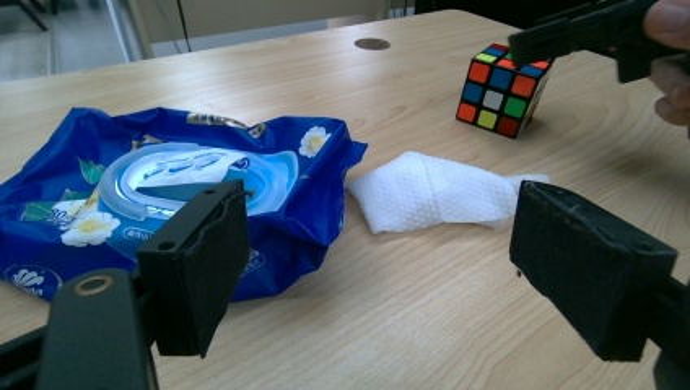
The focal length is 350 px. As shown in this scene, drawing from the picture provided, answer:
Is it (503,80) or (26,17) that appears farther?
(26,17)

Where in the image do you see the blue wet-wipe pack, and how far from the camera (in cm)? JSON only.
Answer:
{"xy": [147, 195], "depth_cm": 18.7}

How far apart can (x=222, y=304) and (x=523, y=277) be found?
17.3 centimetres

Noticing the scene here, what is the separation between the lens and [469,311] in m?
0.179

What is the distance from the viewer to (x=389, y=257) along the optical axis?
0.204 meters

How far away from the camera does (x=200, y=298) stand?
0.230ft

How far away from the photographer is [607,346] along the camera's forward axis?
67 mm

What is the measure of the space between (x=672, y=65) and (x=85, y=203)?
14.02 inches

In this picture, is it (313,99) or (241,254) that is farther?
(313,99)

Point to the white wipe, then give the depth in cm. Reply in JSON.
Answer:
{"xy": [427, 194], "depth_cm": 21.9}

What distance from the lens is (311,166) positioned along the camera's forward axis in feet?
0.599

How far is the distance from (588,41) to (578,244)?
0.212 m

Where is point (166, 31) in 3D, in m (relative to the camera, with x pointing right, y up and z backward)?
(-0.695, 0.640, -1.371)

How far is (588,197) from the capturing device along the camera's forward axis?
0.823 feet

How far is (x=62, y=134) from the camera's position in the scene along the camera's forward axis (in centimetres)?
22.4

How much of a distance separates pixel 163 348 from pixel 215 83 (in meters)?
0.353

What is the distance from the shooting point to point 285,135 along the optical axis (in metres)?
0.245

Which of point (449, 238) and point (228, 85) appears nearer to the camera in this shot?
point (449, 238)

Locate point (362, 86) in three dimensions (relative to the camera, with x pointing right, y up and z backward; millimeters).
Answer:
(19, 115, -376)
